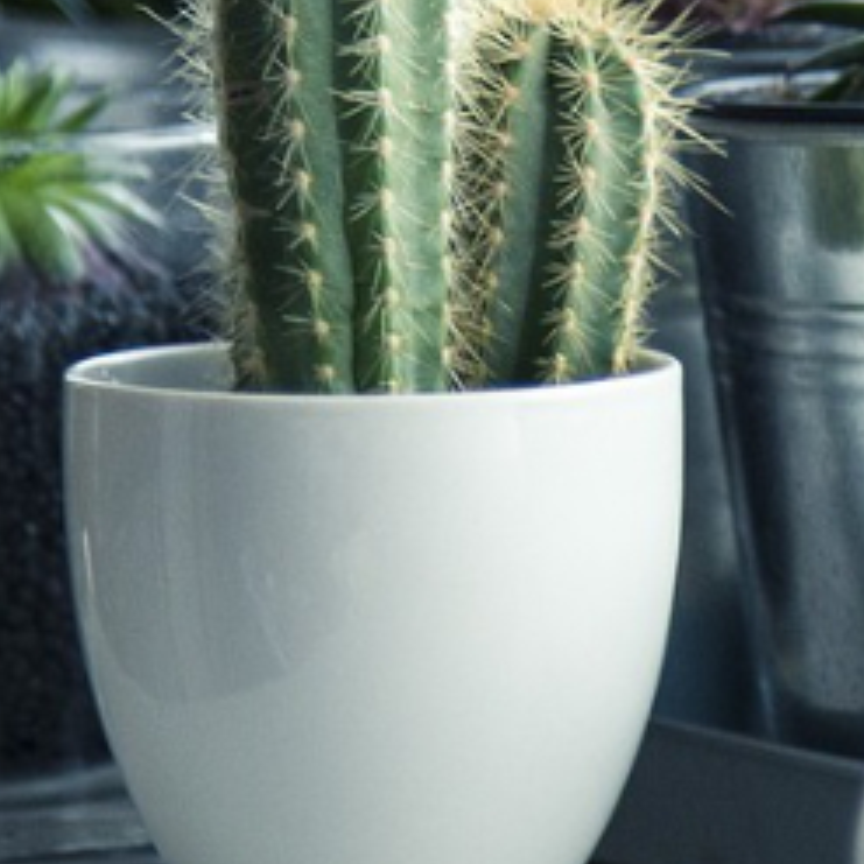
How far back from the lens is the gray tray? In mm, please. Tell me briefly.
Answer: Roughly 905 millimetres from the viewpoint.
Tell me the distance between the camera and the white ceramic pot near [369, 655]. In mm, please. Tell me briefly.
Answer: 824 millimetres.
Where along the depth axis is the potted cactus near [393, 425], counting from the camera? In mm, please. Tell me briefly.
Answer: I'd estimate 820 millimetres.
